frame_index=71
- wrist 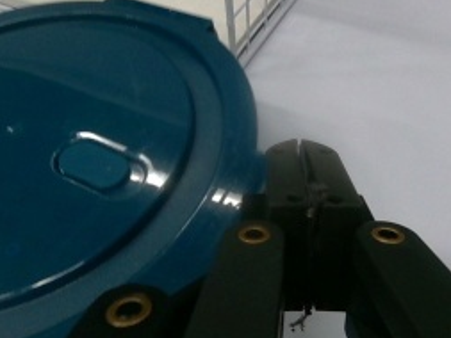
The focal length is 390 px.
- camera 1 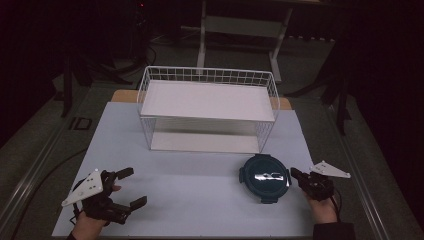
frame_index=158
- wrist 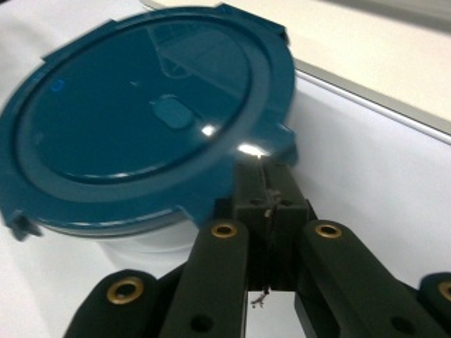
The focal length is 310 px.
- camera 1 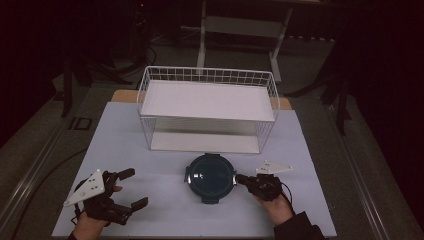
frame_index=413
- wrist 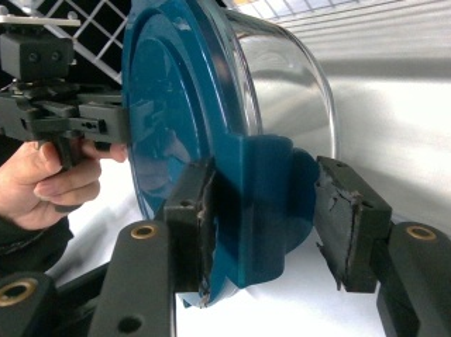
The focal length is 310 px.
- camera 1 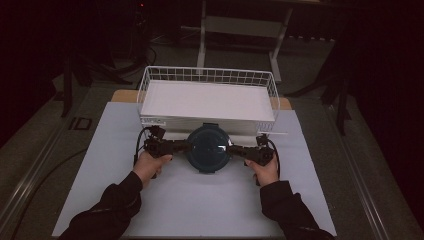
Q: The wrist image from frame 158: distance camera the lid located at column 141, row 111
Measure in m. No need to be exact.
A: 0.14
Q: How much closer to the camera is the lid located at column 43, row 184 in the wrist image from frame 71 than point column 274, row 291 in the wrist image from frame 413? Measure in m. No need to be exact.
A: 0.08
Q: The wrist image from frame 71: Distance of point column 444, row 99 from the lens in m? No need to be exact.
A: 0.21
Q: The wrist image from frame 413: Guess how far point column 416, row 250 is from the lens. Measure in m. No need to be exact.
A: 0.06
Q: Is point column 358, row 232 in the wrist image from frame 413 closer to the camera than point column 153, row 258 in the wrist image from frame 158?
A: yes
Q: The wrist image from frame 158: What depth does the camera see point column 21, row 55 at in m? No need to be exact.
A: 0.33
